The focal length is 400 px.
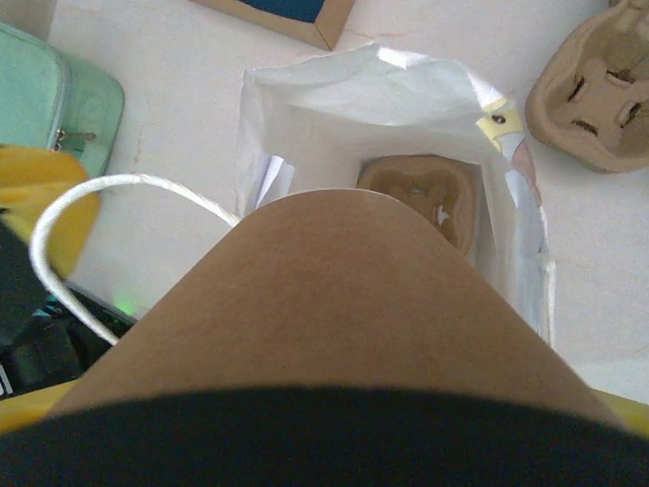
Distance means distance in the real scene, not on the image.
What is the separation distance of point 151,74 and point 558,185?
0.478 m

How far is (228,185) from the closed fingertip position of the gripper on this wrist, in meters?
0.404

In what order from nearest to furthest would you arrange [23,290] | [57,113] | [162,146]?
[23,290], [57,113], [162,146]

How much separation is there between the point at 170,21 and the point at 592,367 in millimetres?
595

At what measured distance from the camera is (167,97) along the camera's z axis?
1.606 ft

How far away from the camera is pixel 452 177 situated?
0.356 m

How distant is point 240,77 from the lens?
1.505ft

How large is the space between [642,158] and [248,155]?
286 millimetres

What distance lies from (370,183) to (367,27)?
0.173 meters

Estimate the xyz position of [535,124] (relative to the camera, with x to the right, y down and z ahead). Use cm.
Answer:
(16.8, -9.4, 31.1)

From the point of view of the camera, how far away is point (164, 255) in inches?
19.68

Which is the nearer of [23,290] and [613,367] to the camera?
[23,290]

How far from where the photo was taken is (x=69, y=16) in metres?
0.530

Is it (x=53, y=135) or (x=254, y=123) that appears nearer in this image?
(x=254, y=123)

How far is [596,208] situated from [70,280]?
2.083 feet

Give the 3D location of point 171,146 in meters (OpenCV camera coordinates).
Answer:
(-0.186, -0.120, 0.490)

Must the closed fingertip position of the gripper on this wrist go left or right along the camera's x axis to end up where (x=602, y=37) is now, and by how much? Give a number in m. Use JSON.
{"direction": "right", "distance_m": 0.212}

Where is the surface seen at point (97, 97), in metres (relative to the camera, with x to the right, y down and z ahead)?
(-0.271, -0.175, 0.475)

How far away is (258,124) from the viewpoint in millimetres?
185

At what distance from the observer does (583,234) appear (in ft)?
1.192

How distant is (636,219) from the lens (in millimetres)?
350

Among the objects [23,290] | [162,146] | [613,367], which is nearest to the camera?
[23,290]

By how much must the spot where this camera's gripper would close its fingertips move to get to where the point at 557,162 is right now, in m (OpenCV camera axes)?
(0.216, -0.109, 0.273)

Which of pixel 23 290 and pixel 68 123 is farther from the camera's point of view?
pixel 68 123

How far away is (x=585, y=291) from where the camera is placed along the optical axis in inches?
14.36

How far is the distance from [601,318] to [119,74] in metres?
0.611

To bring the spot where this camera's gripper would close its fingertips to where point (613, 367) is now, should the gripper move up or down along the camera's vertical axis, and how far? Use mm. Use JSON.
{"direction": "down", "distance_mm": 80}
